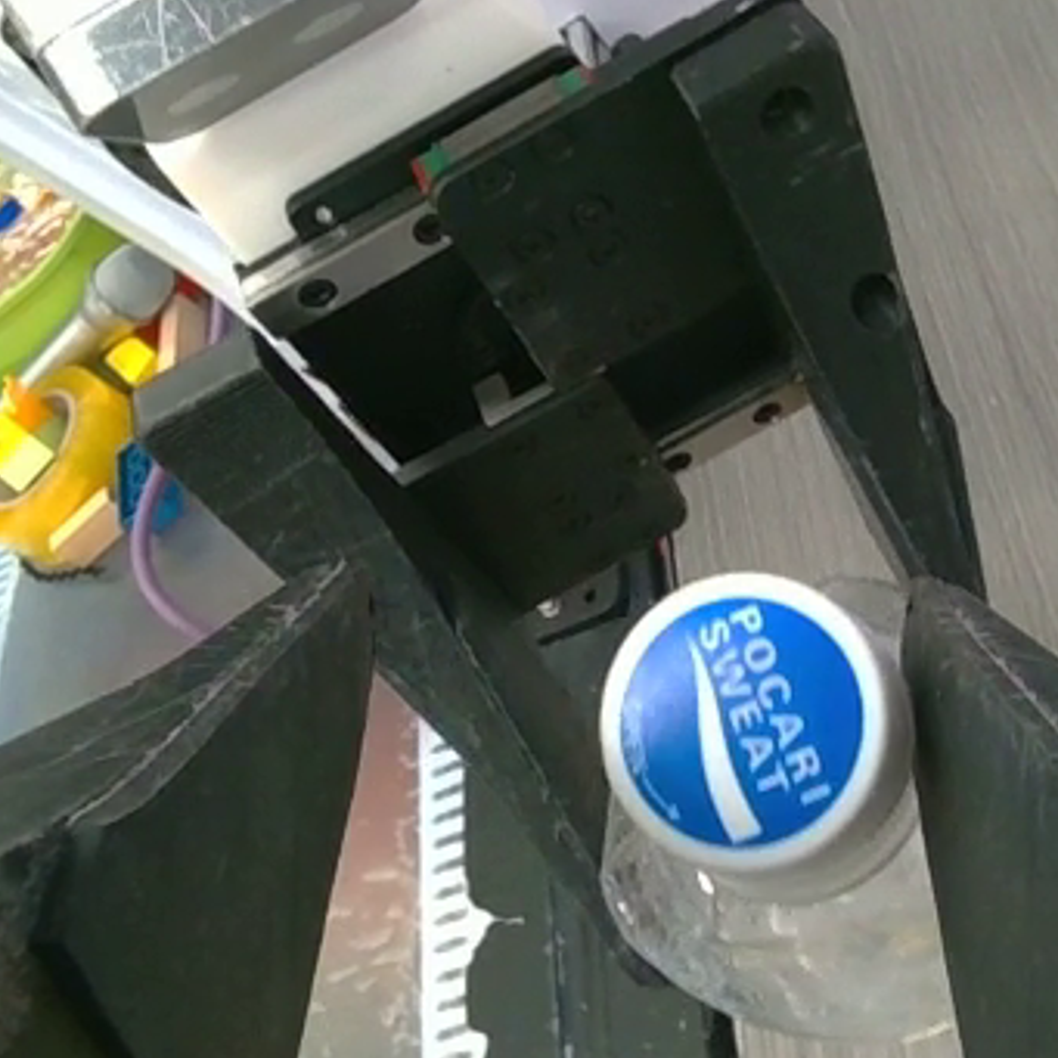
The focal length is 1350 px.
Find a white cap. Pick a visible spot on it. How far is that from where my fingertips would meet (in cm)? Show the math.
Where the fingertips would meet: at (627, 600), depth ≈ 14.9 cm
White cap: at (752, 690), depth ≈ 13.2 cm
Ahead = object depth - fingertip depth = 13.2 - 14.9 = -1.7 cm
Right of the fingertips ≈ 1.3 cm
Down from the fingertips ≈ 0.7 cm
Distance = √(ahead² + right² + down²) = √((-1.7)² + 1.3² + 0.7²) = 2.3 cm
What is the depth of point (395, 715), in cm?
61.7
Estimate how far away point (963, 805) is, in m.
0.12
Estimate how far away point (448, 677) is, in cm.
20.5
